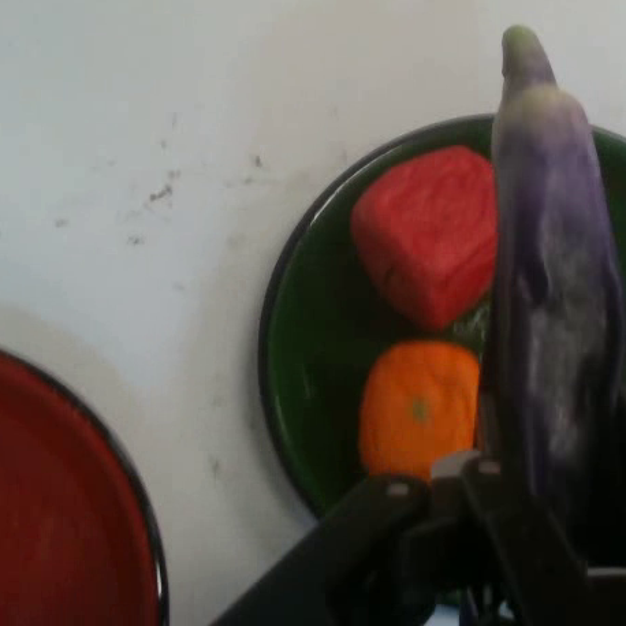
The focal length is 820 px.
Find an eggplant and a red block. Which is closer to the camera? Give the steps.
Eggplant: pixel (551, 376), depth ≈ 16.2 cm
Red block: pixel (427, 219), depth ≈ 33.2 cm
Depths: 16.2 < 33.2
Answer: eggplant
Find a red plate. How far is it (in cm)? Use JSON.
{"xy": [67, 543], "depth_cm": 34.0}
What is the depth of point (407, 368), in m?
0.326
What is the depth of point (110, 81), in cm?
41.0
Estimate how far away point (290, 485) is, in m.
0.356
